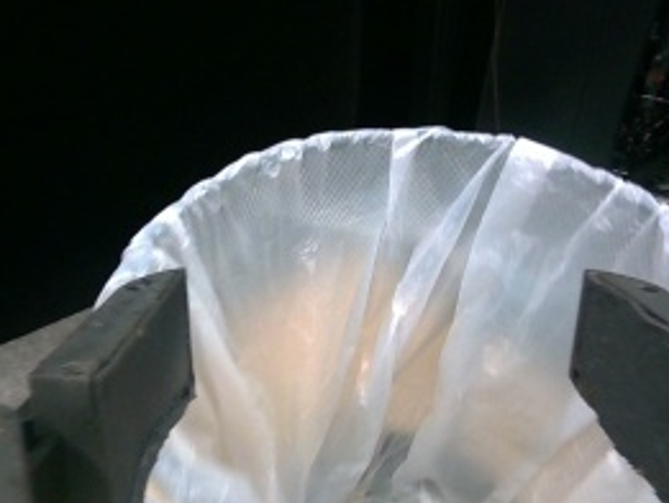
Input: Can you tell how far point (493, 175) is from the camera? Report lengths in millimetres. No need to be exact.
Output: Maybe 287 millimetres.
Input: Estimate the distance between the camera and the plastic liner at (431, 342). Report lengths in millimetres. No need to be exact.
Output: I'd say 324 millimetres.
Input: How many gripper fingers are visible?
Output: Two gripper fingers are visible.
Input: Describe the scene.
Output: A mesh waste bin with a translucent white plastic bag inside it sits open in front of the camera. A dark gripper finger reaches in from each side of the view. The background is mostly very dark.
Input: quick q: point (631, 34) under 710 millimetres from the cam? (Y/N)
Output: N
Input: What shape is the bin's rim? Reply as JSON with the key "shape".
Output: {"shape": "round"}
